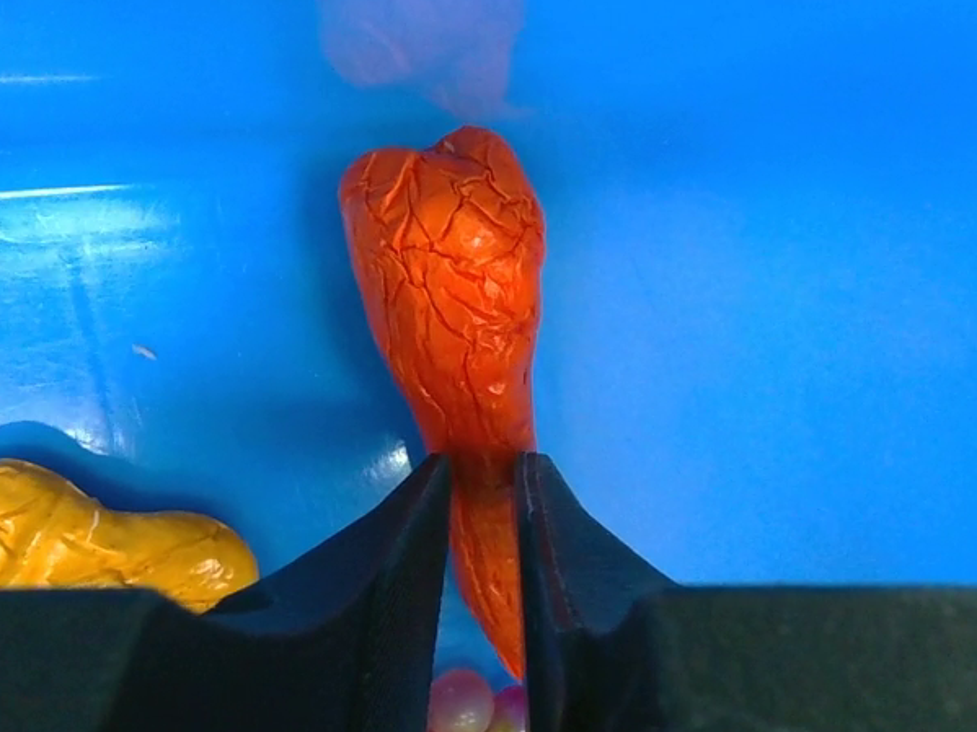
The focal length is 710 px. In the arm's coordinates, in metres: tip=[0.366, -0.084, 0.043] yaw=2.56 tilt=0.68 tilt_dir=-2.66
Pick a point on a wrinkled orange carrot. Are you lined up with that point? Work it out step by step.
Wrinkled orange carrot: pixel (441, 206)
Going straight down, the gripper lands at: (482, 466)
Offset right in the picture: about -0.010 m
Offset up in the picture: about 0.054 m
Picture right, in the arm's axes = (cos(yaw), sin(yaw)) = (cos(2.56), sin(2.56)) = (-0.836, 0.549)
Picture up, in the arm's axes = (-sin(yaw), cos(yaw)) = (-0.549, -0.836)
Move = offset right * picture right + offset up * picture up = -0.010 * (-0.836, 0.549) + 0.054 * (-0.549, -0.836) = (-0.021, -0.051) m
Target = tip + move = (0.366, -0.084) + (-0.021, -0.051) = (0.345, -0.135) m
Distance to move = sqrt((-0.021)^2 + (-0.051)^2) = 0.055 m
Lined up (within 0.02 m)? 0.055 >= 0.02, so no
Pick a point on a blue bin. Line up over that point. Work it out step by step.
Blue bin: pixel (41, 93)
Going straight down, the gripper lands at: (482, 466)
Offset right in the picture: about -0.072 m
Offset up in the picture: about 0.072 m
Picture right, in the arm's axes = (cos(yaw), sin(yaw)) = (cos(2.56), sin(2.56)) = (-0.836, 0.549)
Picture up, in the arm's axes = (-sin(yaw), cos(yaw)) = (-0.549, -0.836)
Move = offset right * picture right + offset up * picture up = -0.072 * (-0.836, 0.549) + 0.072 * (-0.549, -0.836) = (0.021, -0.100) m
Target = tip + move = (0.366, -0.084) + (0.021, -0.100) = (0.387, -0.184) m
Distance to move = sqrt(0.021^2 + (-0.100)^2) = 0.102 m
Lined up to begin with (within 0.02 m)? 0.102 >= 0.02, so no
